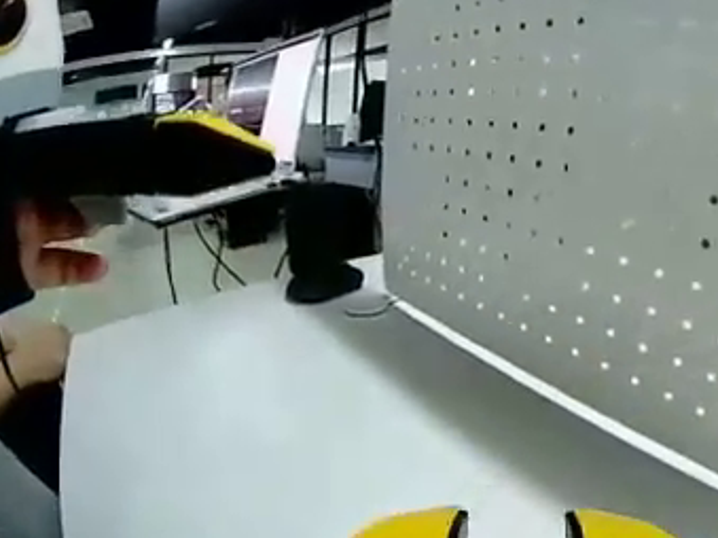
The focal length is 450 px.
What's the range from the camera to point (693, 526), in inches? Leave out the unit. 6.7
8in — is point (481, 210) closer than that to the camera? nope
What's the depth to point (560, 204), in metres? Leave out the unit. 0.276
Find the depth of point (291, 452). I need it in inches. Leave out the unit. 11.3
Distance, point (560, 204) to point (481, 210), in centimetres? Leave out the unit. 7.9
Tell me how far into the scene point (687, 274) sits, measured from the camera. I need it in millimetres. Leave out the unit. 200
